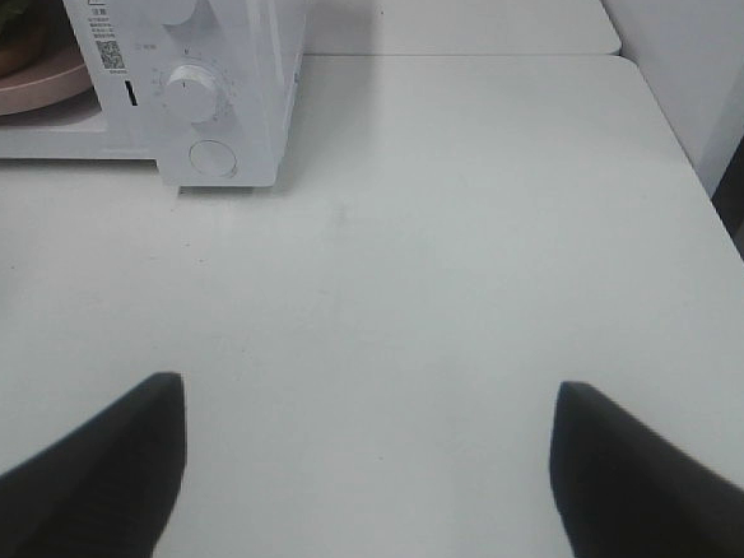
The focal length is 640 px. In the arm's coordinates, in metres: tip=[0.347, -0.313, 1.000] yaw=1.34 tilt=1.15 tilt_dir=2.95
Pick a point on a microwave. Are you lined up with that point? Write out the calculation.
Microwave: at (222, 88)
Going straight down, the gripper lands: below the picture
Gap right in the picture ≈ -0.110 m
Gap up in the picture ≈ 0.339 m
Picture right, in the arm's axes = (cos(yaw), sin(yaw)) = (cos(1.34), sin(1.34)) = (0.229, 0.973)
Picture up, in the arm's axes = (-sin(yaw), cos(yaw)) = (-0.973, 0.229)
Move = gap right × picture right + gap up × picture up = -0.110 × (0.229, 0.973) + 0.339 × (-0.973, 0.229) = (-0.355, -0.029) m
Target = tip + move = (0.347, -0.313) + (-0.355, -0.029) = (-0.008, -0.342) m
Length of the move = √((-0.355)² + (-0.029)²) = 0.356 m
Lined up (within 0.02 m)? 0.356 ≥ 0.02, so no
